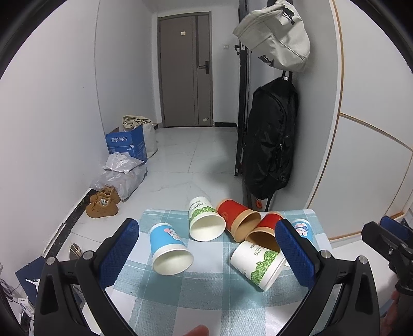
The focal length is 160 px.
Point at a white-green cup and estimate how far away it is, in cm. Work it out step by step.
Position in the image: (205, 219)
Edge pixels: (206, 198), (207, 241)
Span in the image = sqrt((207 - 206)^2 + (241 - 198)^2) = 43 px
Actual span ≈ 9.0 cm
Distance from the camera = focal length * actual span / span in the image = 160 * 9.0 / 43 = 33.5 cm
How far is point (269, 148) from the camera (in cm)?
49.8
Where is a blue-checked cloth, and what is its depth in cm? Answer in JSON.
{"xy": [206, 292], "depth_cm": 21.3}
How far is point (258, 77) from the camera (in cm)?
92.4
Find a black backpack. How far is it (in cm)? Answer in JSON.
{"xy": [271, 144], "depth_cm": 48.8}
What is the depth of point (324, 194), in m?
0.414
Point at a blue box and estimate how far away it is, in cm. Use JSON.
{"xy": [126, 144], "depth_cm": 120.6}
